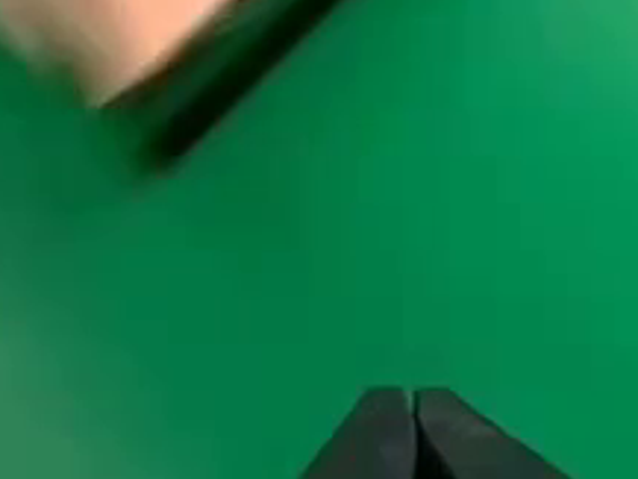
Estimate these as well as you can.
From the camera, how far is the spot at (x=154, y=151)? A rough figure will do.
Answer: 25 cm or so.
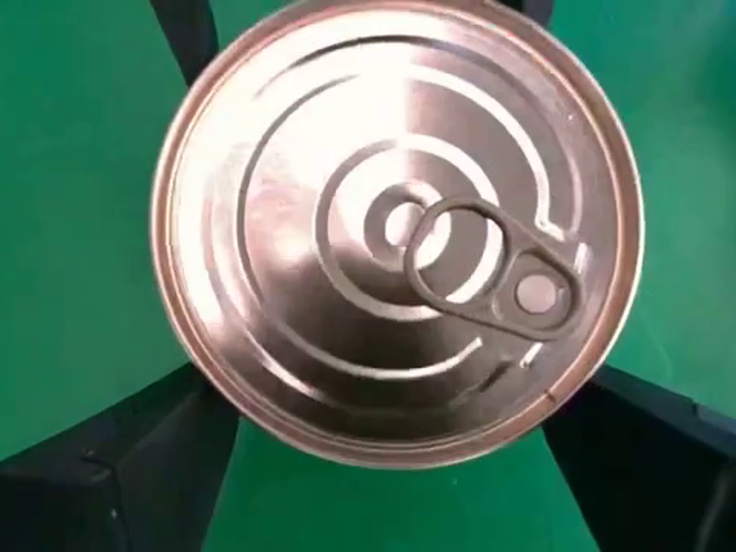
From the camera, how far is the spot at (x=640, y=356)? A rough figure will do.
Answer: 15 cm or so.
